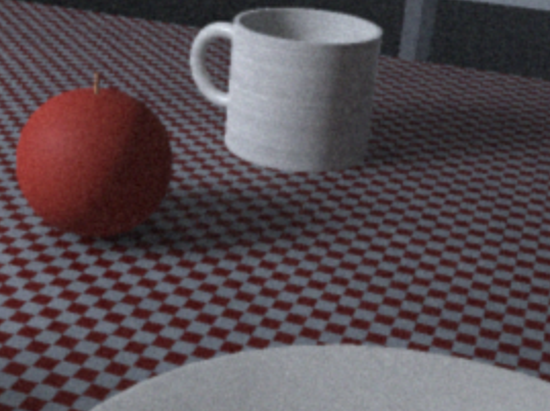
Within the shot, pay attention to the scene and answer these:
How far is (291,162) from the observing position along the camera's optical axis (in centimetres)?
62.9

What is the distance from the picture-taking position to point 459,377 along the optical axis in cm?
39.5

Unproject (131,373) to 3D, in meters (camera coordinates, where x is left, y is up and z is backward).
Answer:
(0.057, -0.067, -0.412)

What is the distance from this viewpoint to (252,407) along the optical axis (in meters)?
0.37

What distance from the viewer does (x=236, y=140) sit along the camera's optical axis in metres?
0.65

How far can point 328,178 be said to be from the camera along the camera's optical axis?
625mm

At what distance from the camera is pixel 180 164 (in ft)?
2.05

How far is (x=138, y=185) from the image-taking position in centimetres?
49.1

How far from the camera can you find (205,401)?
14.49 inches

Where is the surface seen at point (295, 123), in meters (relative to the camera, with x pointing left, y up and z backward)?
(-0.012, 0.049, -0.620)

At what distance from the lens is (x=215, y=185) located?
60.0 centimetres
